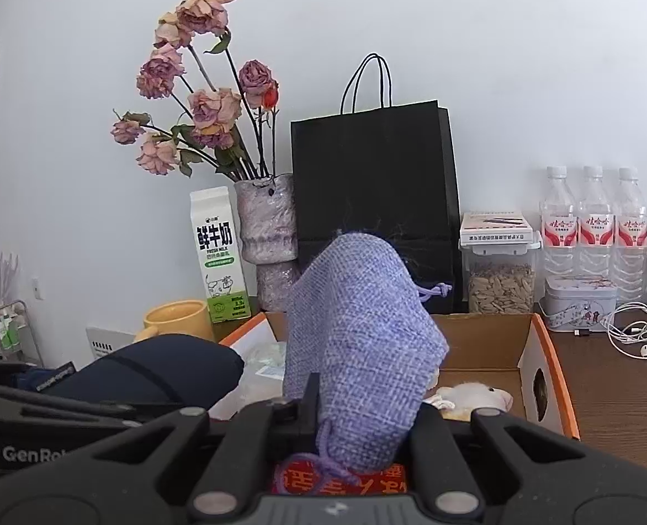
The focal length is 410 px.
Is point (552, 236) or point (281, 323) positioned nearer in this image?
point (281, 323)

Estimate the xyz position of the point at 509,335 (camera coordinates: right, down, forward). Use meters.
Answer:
(0.204, 0.078, 0.415)

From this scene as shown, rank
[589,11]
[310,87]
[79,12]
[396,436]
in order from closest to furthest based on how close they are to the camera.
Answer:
[396,436] < [589,11] < [310,87] < [79,12]

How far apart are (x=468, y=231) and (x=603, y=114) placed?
0.328 m

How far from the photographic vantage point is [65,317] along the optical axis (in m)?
1.354

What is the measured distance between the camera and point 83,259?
1197 millimetres

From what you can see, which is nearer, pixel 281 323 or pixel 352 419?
pixel 352 419

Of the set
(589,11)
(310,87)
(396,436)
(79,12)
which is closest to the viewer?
(396,436)

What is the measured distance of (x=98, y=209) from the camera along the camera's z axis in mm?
1100

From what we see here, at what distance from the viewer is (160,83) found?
64.1cm

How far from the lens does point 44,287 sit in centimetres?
138.8

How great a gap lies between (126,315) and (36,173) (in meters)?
0.709

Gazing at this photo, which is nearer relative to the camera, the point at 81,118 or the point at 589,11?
the point at 589,11

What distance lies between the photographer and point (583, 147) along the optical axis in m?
0.545

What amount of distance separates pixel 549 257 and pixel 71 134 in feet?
4.421

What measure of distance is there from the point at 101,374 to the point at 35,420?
99 mm

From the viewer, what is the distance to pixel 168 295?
1032 millimetres

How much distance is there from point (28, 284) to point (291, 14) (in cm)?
155.5

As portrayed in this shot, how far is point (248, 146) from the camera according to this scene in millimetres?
755

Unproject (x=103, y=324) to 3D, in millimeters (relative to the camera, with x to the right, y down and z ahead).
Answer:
(-739, 198, 1226)

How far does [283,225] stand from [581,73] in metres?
0.569

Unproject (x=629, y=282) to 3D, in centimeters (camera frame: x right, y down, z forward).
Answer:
(47.8, 2.4, 51.4)

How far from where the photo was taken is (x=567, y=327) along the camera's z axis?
1.620 ft
